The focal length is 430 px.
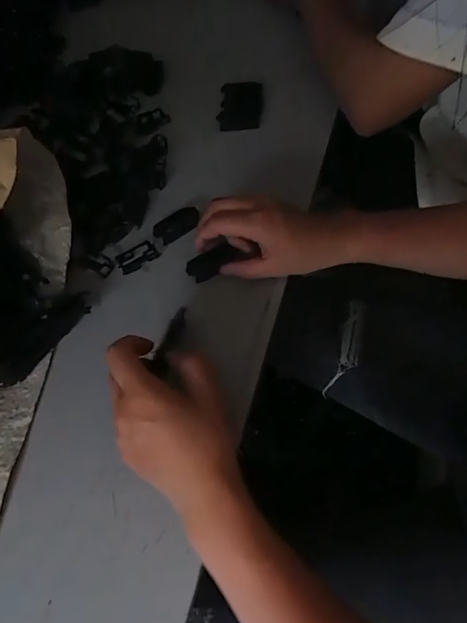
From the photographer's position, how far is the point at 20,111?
1.785ft

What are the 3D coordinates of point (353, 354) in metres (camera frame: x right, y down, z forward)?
(0.135, 0.048, 0.487)

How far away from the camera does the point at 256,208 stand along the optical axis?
14.54 inches

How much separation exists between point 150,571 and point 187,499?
0.079 m

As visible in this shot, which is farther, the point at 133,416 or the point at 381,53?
the point at 381,53

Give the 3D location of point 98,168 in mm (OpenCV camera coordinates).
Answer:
(-151, -160, 484)

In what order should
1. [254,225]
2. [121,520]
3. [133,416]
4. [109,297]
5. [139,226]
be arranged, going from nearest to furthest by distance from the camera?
[133,416] → [121,520] → [254,225] → [109,297] → [139,226]

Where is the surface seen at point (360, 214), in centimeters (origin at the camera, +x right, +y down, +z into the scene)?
(11.5, -8.7, 39.0)

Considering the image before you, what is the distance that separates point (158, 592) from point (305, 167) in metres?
0.419

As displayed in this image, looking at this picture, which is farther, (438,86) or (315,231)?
(438,86)

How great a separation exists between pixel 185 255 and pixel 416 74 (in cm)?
28.2

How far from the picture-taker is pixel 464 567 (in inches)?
14.80

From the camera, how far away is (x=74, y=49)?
0.673 m

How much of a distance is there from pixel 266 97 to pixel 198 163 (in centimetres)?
11.9

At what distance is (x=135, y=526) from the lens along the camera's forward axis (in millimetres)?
315

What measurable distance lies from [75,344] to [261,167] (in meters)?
0.279

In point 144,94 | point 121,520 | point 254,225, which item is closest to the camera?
point 121,520

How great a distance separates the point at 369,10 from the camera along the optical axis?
2.499 ft

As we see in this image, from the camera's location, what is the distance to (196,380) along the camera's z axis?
30.4cm

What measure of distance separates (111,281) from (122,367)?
0.151m

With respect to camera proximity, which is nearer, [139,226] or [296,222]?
[296,222]

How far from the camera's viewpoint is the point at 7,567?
0.998 feet

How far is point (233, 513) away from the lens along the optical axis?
0.266 meters
